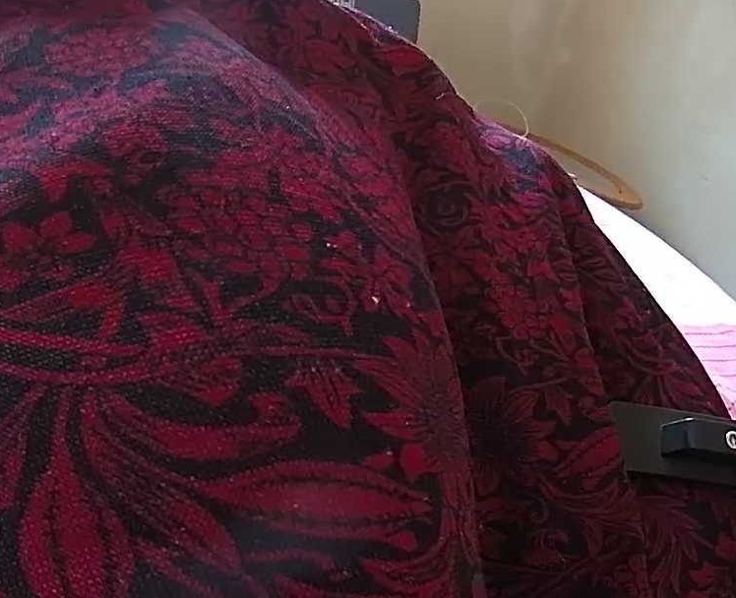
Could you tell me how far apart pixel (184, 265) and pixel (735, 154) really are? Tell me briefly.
The straight-line distance between pixel (184, 265) and pixel (735, 154) is 1804 millimeters.
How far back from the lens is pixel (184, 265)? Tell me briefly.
The camera sees pixel (184, 265) at a depth of 75 millimeters.
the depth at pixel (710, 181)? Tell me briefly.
From the lens, pixel (710, 181) is about 1534 millimeters away.
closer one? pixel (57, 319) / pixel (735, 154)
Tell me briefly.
Of pixel (57, 319) and pixel (735, 154), the shallower in depth is pixel (57, 319).
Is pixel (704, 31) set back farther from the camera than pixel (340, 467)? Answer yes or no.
yes
